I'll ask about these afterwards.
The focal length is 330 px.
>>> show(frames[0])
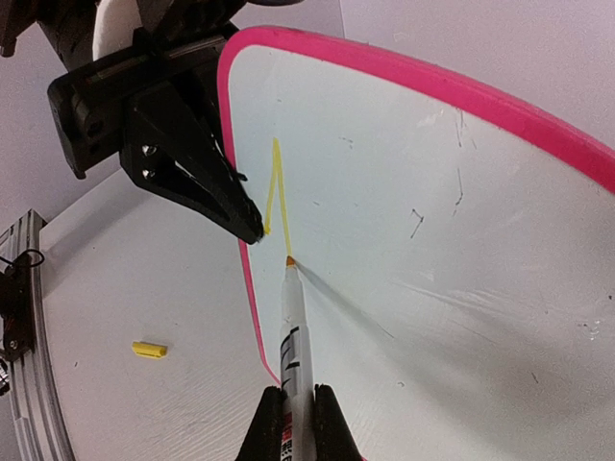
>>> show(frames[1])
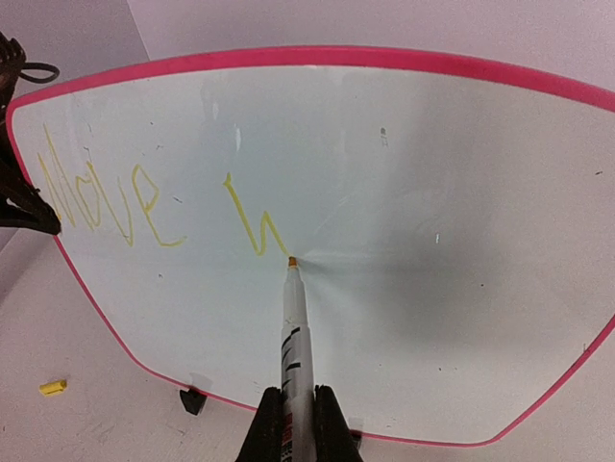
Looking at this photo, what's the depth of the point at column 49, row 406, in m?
0.293 m
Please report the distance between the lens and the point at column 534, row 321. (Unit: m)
0.122 m
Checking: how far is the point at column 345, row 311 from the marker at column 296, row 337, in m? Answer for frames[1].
0.051 m
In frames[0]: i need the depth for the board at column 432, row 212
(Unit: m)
0.076 m
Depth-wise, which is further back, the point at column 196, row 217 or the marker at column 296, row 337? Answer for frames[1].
The point at column 196, row 217
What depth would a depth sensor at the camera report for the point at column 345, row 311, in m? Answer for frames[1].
0.151 m
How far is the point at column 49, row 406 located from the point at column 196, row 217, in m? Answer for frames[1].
0.381 m
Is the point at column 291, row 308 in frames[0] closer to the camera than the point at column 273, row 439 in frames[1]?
No
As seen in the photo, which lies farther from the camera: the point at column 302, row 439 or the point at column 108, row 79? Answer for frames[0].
The point at column 108, row 79
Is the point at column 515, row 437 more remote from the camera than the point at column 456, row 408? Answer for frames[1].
Yes
